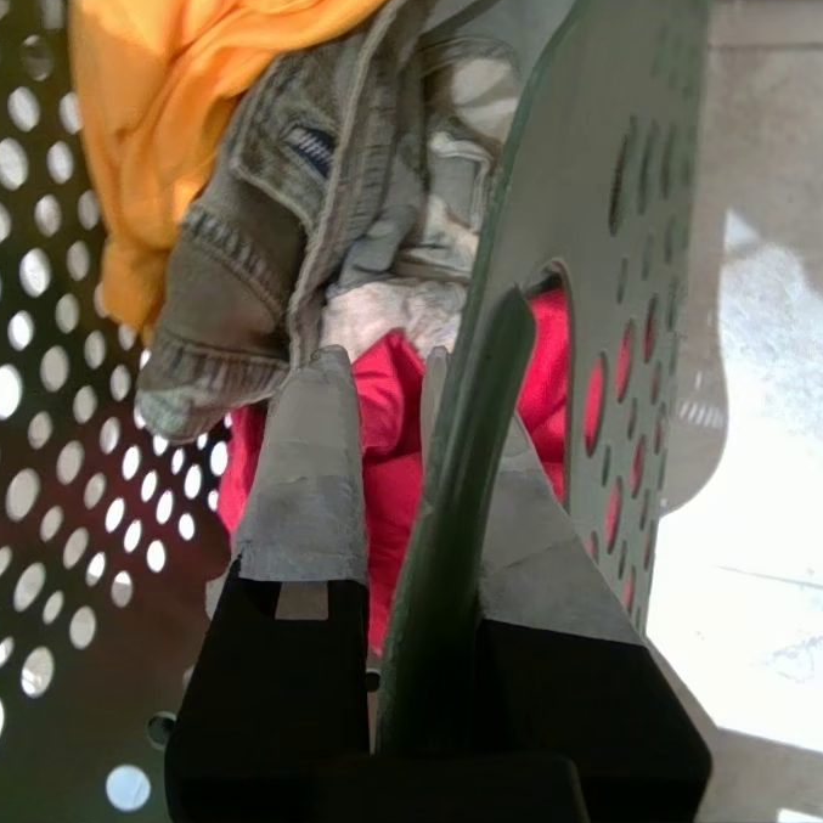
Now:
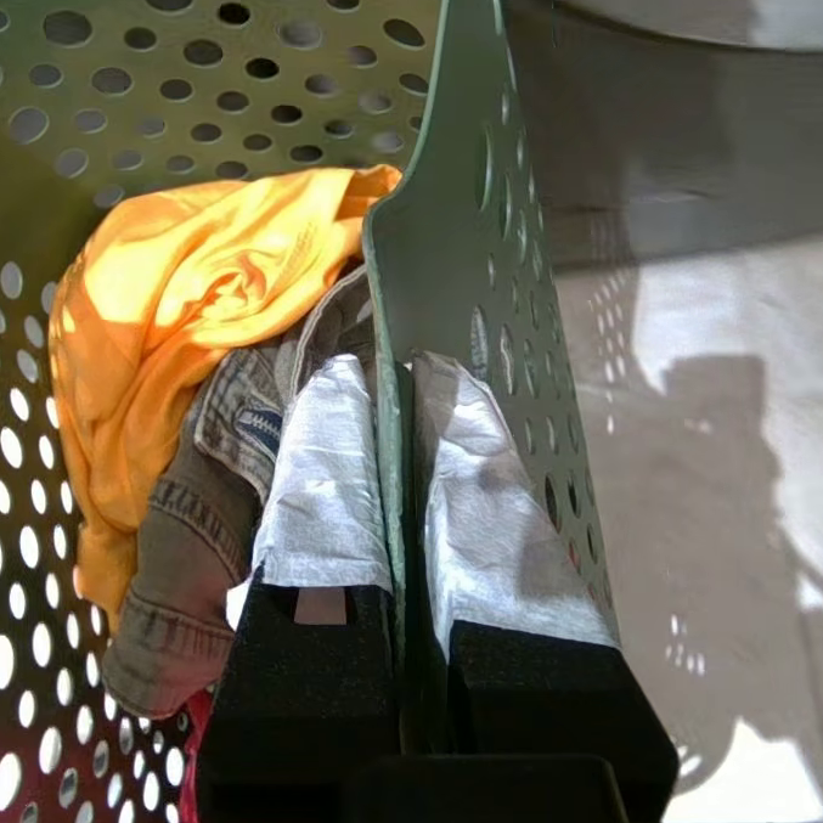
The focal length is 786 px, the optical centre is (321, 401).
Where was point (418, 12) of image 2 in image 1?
out of view
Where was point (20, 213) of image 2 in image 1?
out of view
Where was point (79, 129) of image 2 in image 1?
out of view
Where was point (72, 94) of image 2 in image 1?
out of view
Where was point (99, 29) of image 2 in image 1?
out of view
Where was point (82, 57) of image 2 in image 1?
out of view
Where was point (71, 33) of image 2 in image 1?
out of view
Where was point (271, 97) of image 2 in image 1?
out of view
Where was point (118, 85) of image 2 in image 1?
out of view
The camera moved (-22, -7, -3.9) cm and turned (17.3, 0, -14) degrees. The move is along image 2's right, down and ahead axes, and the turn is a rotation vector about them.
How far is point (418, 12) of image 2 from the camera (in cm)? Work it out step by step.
Match in image 1: out of view, so can't triangulate
Depth by eye ~ 21.6 cm
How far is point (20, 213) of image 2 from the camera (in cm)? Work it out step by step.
Match in image 1: out of view, so can't triangulate
Depth by eye ~ 24.4 cm
